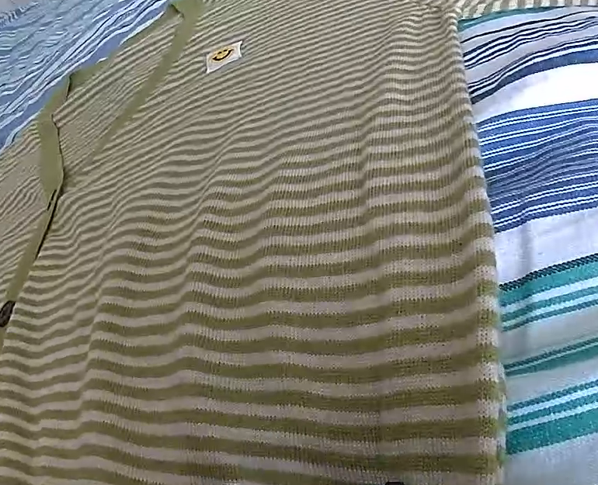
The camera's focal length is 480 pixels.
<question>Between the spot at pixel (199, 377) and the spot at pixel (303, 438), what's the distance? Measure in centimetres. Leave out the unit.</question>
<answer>4.0</answer>
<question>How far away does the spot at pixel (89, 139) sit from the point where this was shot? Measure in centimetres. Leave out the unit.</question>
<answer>34.7</answer>
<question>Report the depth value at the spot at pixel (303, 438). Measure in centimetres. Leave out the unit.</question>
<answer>10.9</answer>
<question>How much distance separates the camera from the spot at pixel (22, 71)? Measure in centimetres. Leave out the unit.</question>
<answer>79.1</answer>
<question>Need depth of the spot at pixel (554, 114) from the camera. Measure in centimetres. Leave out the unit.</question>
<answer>14.6</answer>
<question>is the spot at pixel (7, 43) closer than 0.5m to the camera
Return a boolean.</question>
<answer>false</answer>
